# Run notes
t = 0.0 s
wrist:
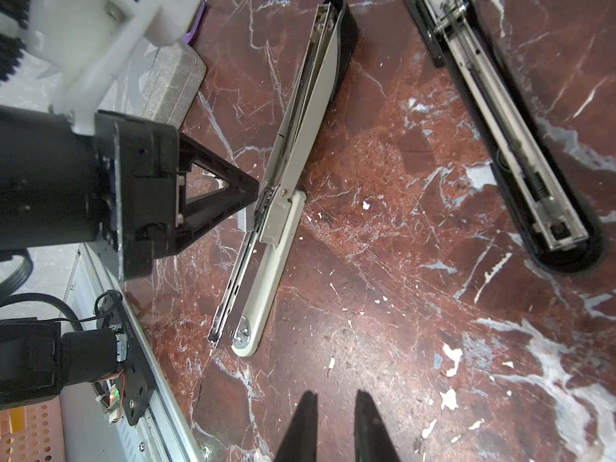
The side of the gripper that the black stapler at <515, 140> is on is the right.
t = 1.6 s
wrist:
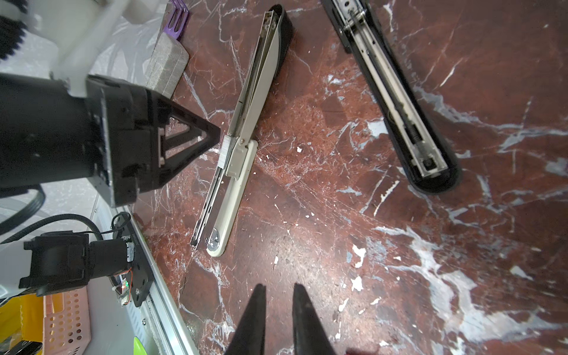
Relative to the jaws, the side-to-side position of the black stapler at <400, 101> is 8.8 centimetres right.
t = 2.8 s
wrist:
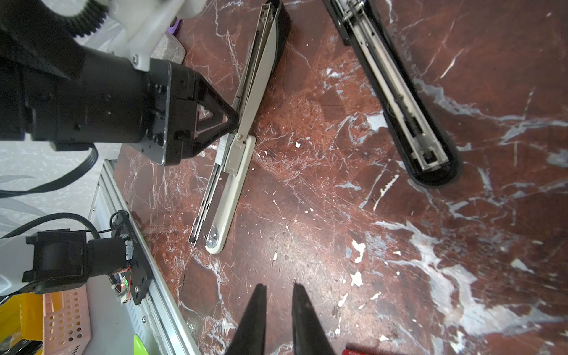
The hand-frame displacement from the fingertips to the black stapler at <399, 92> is 8.6 centimetres right, 7.6 centimetres up and 8.4 centimetres forward.
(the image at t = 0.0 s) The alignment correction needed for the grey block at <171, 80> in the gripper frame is 19.3 centimetres left and 10.6 centimetres up.
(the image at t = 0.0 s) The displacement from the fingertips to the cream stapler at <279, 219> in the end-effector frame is 4.2 centimetres left, 0.2 centimetres up and 15.4 centimetres forward.
